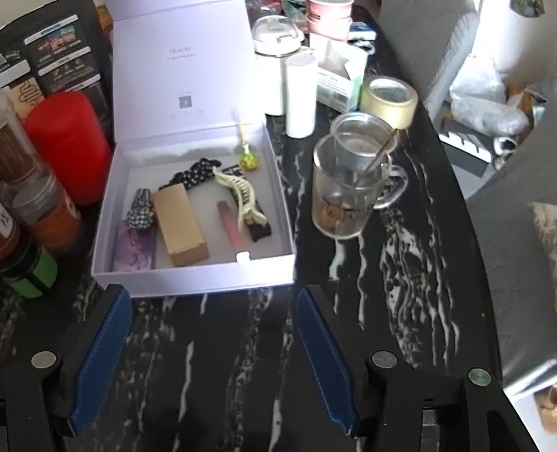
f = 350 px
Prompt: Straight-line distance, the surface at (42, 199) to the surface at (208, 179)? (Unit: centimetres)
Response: roughly 23.3 centimetres

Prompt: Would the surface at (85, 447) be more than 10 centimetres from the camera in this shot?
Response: yes

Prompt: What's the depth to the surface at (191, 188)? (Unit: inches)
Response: I'd say 18.7 inches.

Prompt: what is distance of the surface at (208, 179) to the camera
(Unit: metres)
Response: About 0.485 metres from the camera.

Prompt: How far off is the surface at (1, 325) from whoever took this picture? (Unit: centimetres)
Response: The camera is 33.6 centimetres from the surface at (1, 325).

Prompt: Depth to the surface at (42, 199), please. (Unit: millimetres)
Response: The camera is 338 millimetres from the surface at (42, 199).

